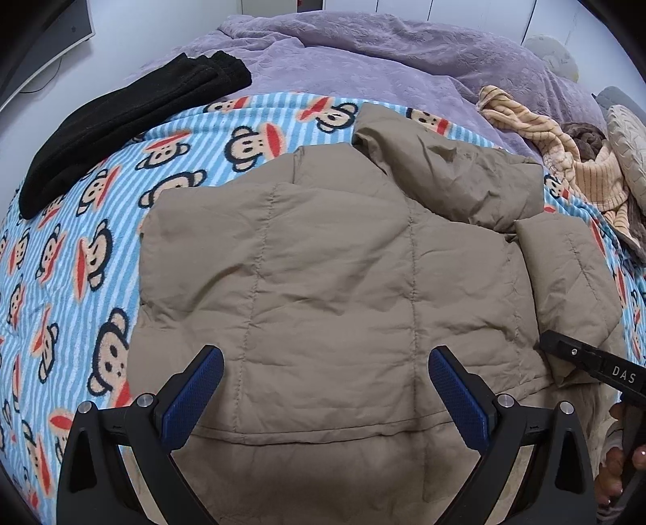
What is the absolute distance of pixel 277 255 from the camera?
0.151 metres

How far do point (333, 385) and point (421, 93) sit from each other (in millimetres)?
491

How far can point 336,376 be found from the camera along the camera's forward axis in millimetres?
128

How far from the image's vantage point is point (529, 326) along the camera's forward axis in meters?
0.153

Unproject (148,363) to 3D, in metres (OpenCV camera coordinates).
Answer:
(-0.109, 0.054, 0.119)

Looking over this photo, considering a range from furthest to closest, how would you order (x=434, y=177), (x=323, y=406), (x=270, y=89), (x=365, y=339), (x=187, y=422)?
(x=270, y=89) → (x=434, y=177) → (x=365, y=339) → (x=323, y=406) → (x=187, y=422)

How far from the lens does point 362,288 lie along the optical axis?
0.151 metres

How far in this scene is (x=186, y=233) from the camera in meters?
0.151

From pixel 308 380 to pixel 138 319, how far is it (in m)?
0.119

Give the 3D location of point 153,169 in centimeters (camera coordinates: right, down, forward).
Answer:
(-20.3, -12.6, 22.4)

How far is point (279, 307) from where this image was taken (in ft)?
0.466

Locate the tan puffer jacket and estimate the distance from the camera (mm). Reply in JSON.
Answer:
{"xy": [331, 275], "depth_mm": 151}

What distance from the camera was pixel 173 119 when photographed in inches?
10.61

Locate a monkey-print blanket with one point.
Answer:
[81, 226]

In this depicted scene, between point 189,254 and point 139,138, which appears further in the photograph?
point 139,138

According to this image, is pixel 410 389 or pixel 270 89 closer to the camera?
pixel 410 389

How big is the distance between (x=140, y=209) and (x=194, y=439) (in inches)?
8.46

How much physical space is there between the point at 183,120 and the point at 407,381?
15.24 inches

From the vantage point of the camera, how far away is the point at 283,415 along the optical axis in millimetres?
116
